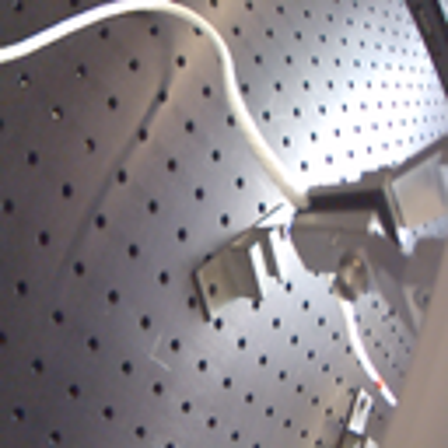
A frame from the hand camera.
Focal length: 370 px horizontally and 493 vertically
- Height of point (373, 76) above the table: 0.0 inches
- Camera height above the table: 8.5 inches
